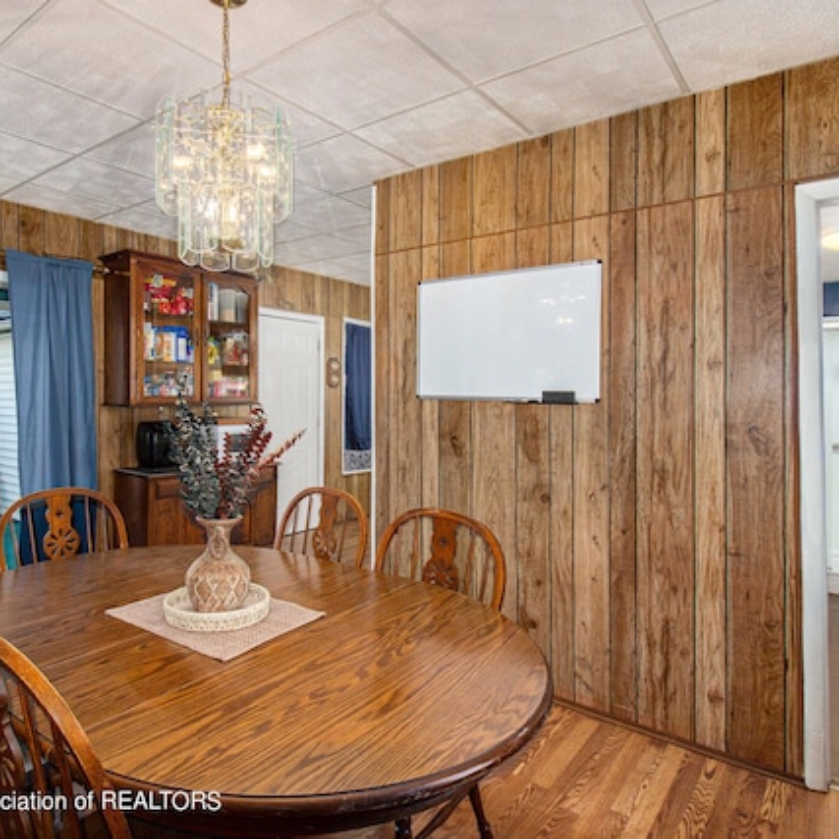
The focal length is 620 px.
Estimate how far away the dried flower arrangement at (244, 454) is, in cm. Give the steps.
Opposite edges: (167, 433), (304, 433)
Real size ≈ 33.9 cm
Size in pixels = 304 - 167 = 137 px
Depth = focal length × real size / size in pixels = 620 × 33.9 / 137 = 153.4 cm
